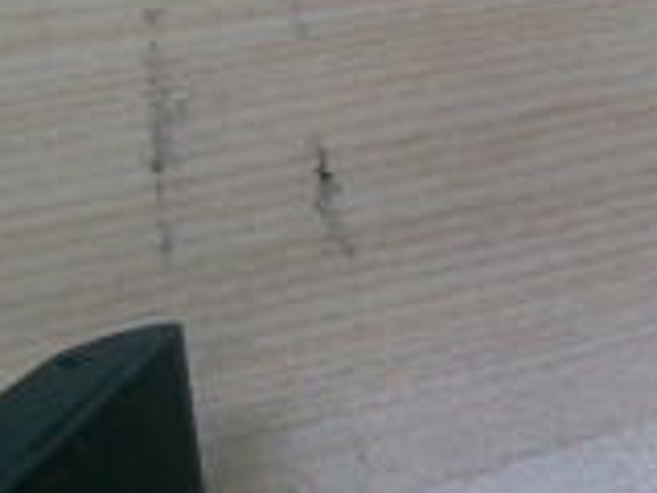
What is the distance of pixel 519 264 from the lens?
0.109m

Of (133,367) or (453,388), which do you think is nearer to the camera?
(133,367)

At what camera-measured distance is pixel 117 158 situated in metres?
0.129

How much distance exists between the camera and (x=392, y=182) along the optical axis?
0.389 ft

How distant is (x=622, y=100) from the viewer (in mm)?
117

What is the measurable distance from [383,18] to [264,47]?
0.017 m

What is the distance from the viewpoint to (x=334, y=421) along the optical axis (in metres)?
0.104

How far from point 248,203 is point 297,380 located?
0.085 ft

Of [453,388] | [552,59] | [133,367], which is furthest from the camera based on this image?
[552,59]

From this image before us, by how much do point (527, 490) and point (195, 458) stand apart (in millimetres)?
35

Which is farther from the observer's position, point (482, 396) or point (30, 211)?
point (30, 211)

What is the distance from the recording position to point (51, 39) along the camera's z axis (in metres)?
0.142

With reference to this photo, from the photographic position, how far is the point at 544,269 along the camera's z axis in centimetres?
10.8

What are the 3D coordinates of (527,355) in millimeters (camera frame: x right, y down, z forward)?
(23, 13, 103)

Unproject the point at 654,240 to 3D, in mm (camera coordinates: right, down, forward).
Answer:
(40, -1, 106)

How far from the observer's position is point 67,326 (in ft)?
0.387

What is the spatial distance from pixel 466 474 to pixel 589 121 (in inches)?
1.99

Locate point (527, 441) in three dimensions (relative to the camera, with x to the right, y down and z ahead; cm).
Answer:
(2.2, 2.2, 9.8)

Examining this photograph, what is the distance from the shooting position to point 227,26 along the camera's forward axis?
0.137m

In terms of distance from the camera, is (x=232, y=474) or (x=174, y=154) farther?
(x=174, y=154)

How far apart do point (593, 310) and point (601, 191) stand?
17 millimetres

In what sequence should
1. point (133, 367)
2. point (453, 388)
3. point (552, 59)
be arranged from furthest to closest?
1. point (552, 59)
2. point (453, 388)
3. point (133, 367)
